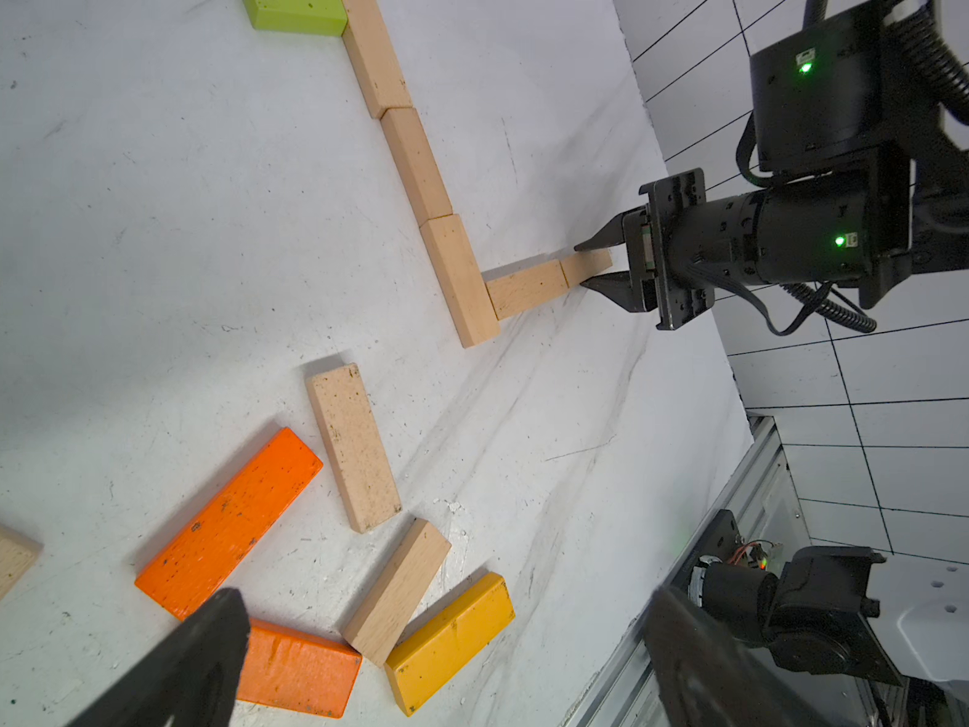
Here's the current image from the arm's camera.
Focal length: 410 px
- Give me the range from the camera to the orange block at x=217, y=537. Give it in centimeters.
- Approximately 19.7 cm
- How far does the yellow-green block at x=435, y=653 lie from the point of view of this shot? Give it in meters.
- Approximately 0.249 m
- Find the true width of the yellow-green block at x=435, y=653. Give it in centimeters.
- Approximately 3.5 cm
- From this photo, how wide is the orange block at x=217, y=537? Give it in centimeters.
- Approximately 2.9 cm
